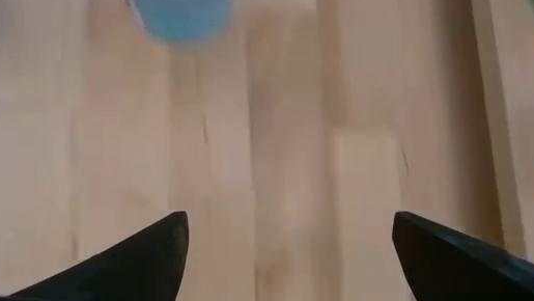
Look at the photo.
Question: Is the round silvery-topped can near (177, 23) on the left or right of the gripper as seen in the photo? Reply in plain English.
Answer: Left.

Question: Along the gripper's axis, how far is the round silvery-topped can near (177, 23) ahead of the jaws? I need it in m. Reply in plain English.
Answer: 0.104 m from the fingertips.

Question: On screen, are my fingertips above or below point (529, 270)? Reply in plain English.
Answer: In the frame, the fingertips are above point (529, 270).

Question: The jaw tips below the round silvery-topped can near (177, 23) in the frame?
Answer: Yes.

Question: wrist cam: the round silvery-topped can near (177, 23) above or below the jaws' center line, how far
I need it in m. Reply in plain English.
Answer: Moving 0.065 m up aligns it.

